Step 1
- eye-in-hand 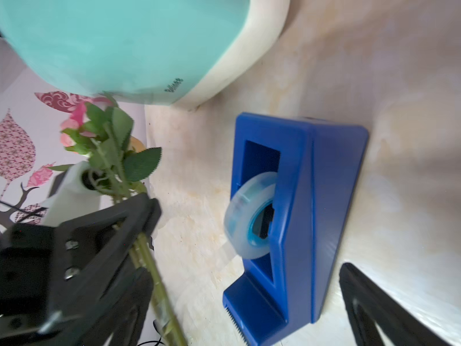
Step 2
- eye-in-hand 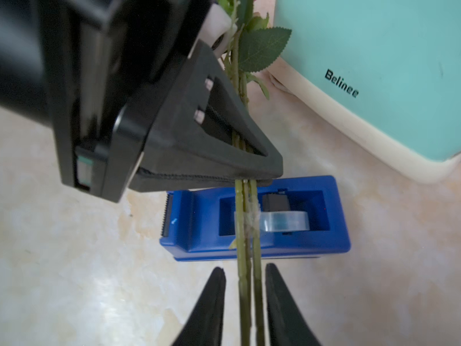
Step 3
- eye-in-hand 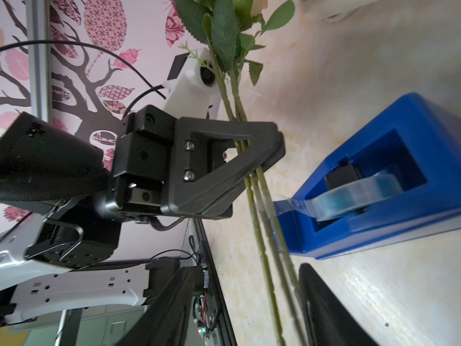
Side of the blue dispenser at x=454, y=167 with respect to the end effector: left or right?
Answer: Right.
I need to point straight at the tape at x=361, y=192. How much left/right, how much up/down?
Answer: Right 6.5 cm and up 2.7 cm.
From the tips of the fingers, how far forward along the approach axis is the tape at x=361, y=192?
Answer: 3.0 cm.
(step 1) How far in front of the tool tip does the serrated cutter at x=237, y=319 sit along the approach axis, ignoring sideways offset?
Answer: 1.3 cm.
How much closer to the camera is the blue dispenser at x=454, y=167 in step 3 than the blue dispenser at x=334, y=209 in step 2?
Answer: 7.6 cm.
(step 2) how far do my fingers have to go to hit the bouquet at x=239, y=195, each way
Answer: Left 0.4 cm, up 2.6 cm and forward 2.8 cm.
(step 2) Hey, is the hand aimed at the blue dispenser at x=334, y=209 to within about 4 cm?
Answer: No.
